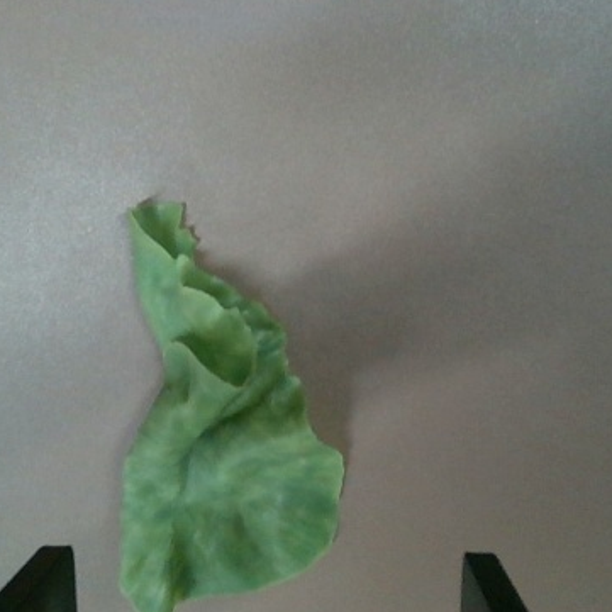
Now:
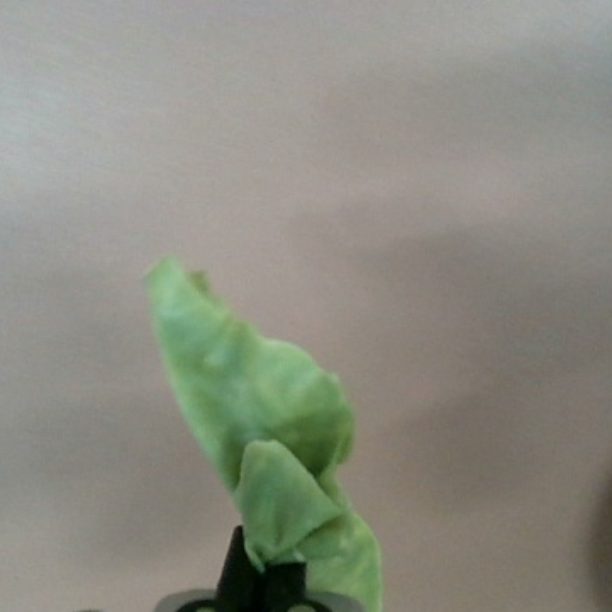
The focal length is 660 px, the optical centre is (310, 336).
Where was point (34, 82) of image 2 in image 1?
[319, 199]
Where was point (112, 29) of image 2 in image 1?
[397, 114]
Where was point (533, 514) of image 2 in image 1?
out of view
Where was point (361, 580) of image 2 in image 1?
moved
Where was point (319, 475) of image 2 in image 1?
moved
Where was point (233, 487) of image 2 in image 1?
moved
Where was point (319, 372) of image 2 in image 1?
moved
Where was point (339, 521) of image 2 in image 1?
moved
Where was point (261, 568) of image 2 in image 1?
on the gripper
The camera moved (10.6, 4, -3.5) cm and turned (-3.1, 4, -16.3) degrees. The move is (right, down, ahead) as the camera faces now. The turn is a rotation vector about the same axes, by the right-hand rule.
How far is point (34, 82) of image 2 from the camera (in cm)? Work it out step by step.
In image 1: (319, 199)
Lens distortion: small
Corrected for the turn = (319, 199) rotated by (3.1, -4, 16.3) degrees = (317, 163)
Shift in x = 317 - 34 = 283 px
Pixels from centre = 317 - 310 = 7 px
Depth = (focal length * move right - pixels from centre * move ahead) / shift = (660 * 10.6 - 7 * (-3.5)) / 283 = (6996 - (-24.5)) / 283 = 7020.5 / 283 = 24.8 cm
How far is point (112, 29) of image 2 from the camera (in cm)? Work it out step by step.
In image 1: (397, 114)
Lens distortion: small
Corrected for the turn = (397, 114) rotated by (3.1, -4, 16.3) degrees = (416, 104)
Shift in x = 416 - 112 = 304 px
Pixels from centre = 416 - 310 = 106 px
Depth = (focal length * move right - pixels from centre * move ahead) / shift = (660 * 10.6 - 106 * (-3.5)) / 304 = (6996 - (-371)) / 304 = 7367 / 304 = 24.2 cm
